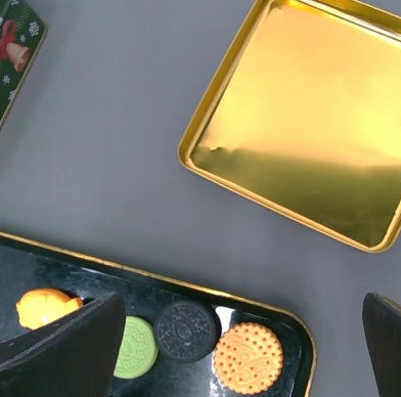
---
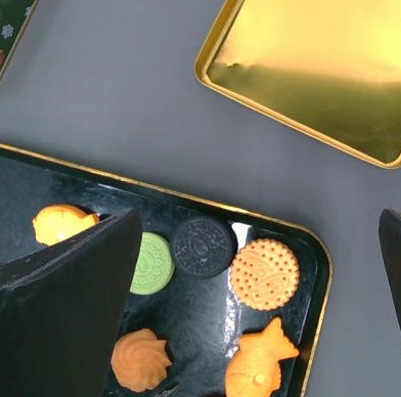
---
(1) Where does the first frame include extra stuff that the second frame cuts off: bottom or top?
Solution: Top.
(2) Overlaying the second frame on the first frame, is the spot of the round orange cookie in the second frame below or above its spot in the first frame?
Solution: Above.
